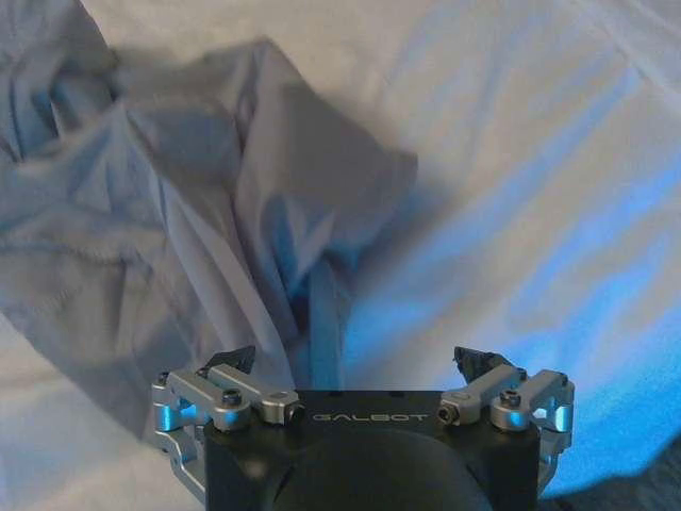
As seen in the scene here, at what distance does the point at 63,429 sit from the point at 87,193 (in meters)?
0.17

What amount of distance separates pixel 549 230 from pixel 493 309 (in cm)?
7.2

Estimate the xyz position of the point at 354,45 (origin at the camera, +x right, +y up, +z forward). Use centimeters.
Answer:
(2.1, 22.7, 44.0)

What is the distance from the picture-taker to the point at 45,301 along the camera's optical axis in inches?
11.40

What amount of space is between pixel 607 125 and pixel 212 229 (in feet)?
1.01

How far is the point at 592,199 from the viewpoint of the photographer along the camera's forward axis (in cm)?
29.5

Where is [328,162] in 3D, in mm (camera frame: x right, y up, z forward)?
(-4, 58, 251)

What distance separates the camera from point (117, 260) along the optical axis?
1.003ft

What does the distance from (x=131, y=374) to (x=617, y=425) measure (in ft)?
1.04

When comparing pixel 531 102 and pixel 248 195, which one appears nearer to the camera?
pixel 248 195

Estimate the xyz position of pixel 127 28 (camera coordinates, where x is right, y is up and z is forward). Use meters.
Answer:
(-0.289, 0.320, 0.572)

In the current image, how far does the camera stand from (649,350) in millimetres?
251

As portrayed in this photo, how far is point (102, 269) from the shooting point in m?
0.30

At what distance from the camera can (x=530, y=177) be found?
313 mm

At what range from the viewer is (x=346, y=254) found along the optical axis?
10.52 inches

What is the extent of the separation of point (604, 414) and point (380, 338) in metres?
0.15

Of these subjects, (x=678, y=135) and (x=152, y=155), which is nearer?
(x=152, y=155)

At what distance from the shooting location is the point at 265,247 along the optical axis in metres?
0.24

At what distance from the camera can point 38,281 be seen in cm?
29.9

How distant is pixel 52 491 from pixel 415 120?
39.6 centimetres
